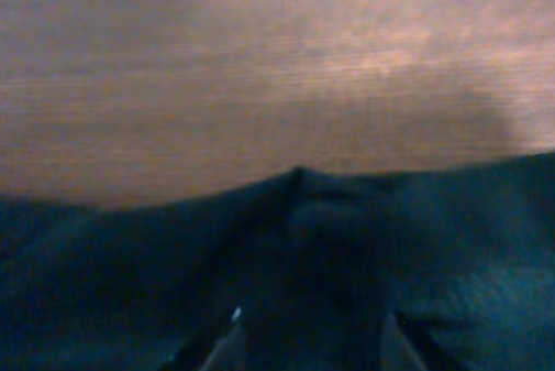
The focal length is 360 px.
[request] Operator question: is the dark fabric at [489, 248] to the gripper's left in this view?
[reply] nope
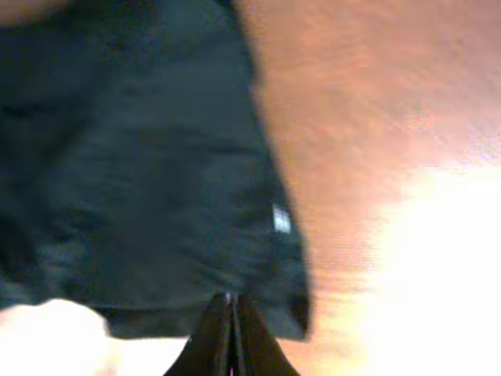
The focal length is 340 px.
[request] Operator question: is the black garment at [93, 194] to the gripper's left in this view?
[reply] yep
